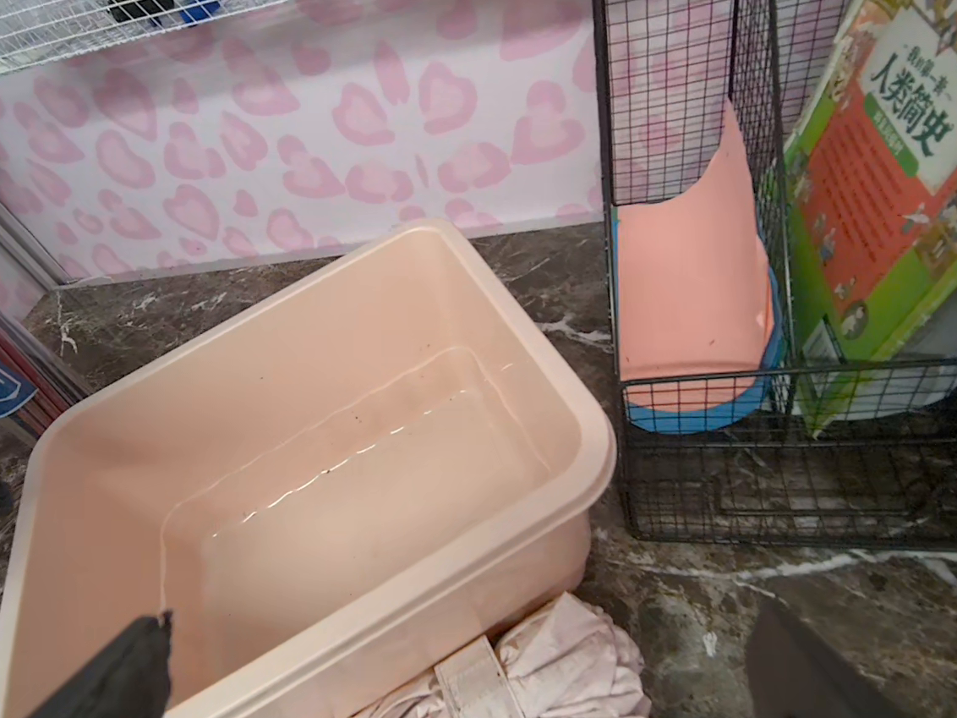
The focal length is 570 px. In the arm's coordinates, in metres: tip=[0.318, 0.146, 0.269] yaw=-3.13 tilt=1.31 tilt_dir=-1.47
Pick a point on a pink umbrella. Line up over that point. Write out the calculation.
Pink umbrella: pixel (538, 702)
Where the gripper would land: below the image
Gap right in the image ≈ -0.017 m
Gap up in the image ≈ 0.050 m
Image right, in the arm's axes = (cos(yaw), sin(yaw)) = (cos(-3.13), sin(-3.13)) = (-1.000, -0.012)
Image up, in the arm's axes = (-sin(yaw), cos(yaw)) = (0.012, -1.000)
Move = gap right × image right + gap up × image up = -0.017 × (-1.000, -0.012) + 0.050 × (0.012, -1.000) = (0.018, -0.050) m
Target = tip + move = (0.318, 0.146) + (0.018, -0.050) = (0.336, 0.096) m
Length of the move = √(0.018² + (-0.050)²) = 0.053 m
Lined up to begin with (within 0.02 m)? 0.053 ≥ 0.02, so no
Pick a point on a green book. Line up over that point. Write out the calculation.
Green book: pixel (941, 123)
Where the gripper would land: below the image
Gap right in the image ≈ 0.225 m
Gap up in the image ≈ 0.229 m
Image right, in the arm's axes = (cos(yaw), sin(yaw)) = (cos(-3.13), sin(-3.13)) = (-1.000, -0.012)
Image up, in the arm's axes = (-sin(yaw), cos(yaw)) = (0.012, -1.000)
Move = gap right × image right + gap up × image up = 0.225 × (-1.000, -0.012) + 0.229 × (0.012, -1.000) = (-0.222, -0.232) m
Target = tip + move = (0.318, 0.146) + (-0.222, -0.232) = (0.096, -0.086) m
Length of the move = √((-0.222)² + (-0.232)²) = 0.321 m
Lined up to begin with (within 0.02 m)? 0.321 ≥ 0.02, so no
